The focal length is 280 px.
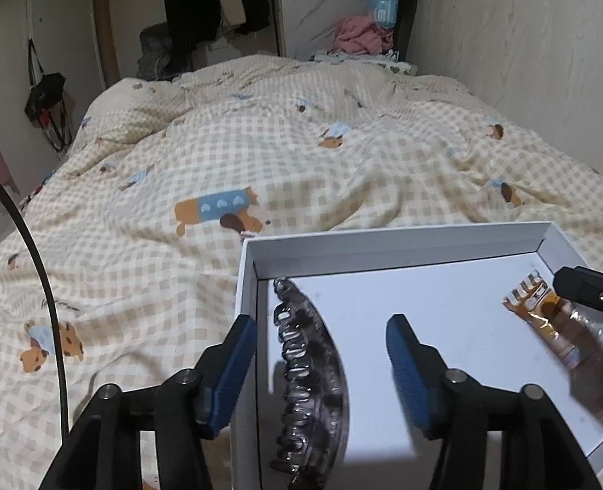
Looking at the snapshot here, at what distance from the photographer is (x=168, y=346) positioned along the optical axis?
13.8cm

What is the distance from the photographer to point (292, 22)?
145.7 centimetres

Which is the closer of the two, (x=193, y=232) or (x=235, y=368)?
(x=235, y=368)

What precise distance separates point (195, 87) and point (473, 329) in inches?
38.58

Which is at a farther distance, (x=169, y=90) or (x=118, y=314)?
(x=169, y=90)

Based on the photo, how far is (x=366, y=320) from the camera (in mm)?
170

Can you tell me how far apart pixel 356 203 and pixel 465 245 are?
9.6cm

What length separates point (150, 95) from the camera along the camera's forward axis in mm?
614

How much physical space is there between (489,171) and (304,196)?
0.714 feet

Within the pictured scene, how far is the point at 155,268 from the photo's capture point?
0.649ft

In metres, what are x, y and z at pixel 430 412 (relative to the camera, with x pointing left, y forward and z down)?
(-0.032, 0.058, 0.043)

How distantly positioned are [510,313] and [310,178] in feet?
0.629

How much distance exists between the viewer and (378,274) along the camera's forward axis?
19.5cm

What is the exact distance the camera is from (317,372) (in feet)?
0.437

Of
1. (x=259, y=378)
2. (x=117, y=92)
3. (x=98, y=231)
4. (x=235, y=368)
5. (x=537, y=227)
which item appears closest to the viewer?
(x=235, y=368)

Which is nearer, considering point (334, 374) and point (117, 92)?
point (334, 374)

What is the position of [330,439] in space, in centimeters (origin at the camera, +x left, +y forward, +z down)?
(-1.2, 10.8, 9.0)

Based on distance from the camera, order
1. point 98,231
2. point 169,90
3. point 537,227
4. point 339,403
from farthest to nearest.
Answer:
1. point 169,90
2. point 98,231
3. point 537,227
4. point 339,403

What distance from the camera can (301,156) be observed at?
0.277 meters

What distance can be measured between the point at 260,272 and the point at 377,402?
113mm

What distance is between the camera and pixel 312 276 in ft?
0.649

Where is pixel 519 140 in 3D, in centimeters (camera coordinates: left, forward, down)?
(-29.9, 28.7, -14.8)

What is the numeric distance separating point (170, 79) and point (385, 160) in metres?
2.089
